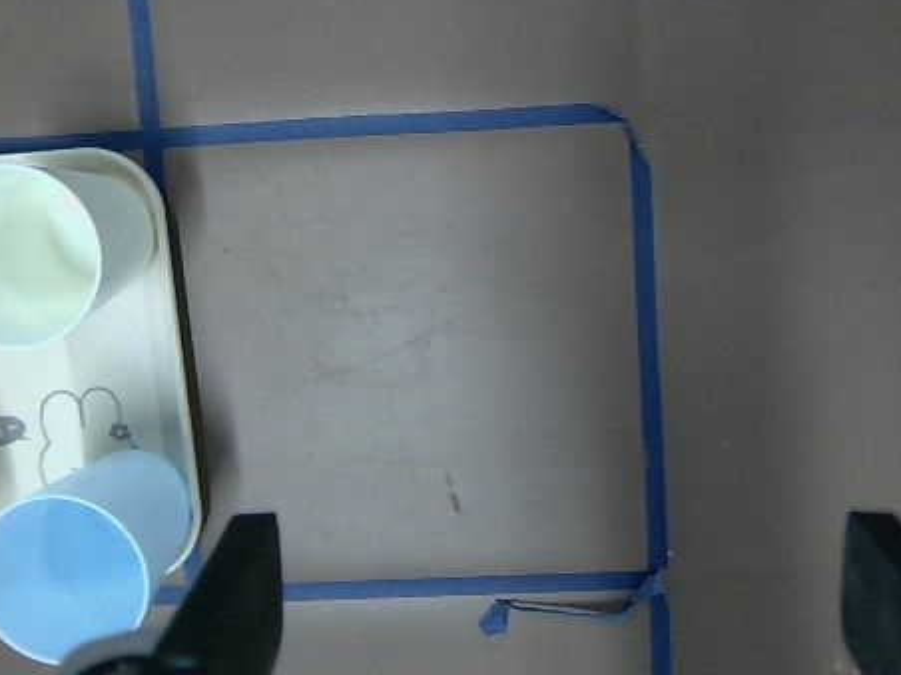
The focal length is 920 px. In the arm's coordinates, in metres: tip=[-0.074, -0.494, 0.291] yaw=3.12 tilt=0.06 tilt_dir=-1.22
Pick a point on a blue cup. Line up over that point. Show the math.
Blue cup: pixel (70, 566)
Spot straight below the gripper: (543, 282)
Error right in the picture ≈ -0.233 m
Error up in the picture ≈ -0.132 m
Picture right, in the arm's axes = (cos(yaw), sin(yaw)) = (cos(3.12), sin(3.12)) = (-1.000, 0.022)
Picture up, in the arm's axes = (-sin(yaw), cos(yaw)) = (-0.022, -1.000)
Move = error right × picture right + error up × picture up = -0.233 × (-1.000, 0.022) + (-0.132) × (-0.022, -1.000) = (0.236, 0.127) m
Target = tip + move = (-0.074, -0.494) + (0.236, 0.127) = (0.162, -0.367) m
Length of the move = √(0.236² + 0.127²) = 0.268 m
Lined up before the move (within 0.02 m)? 0.268 ≥ 0.02, so no
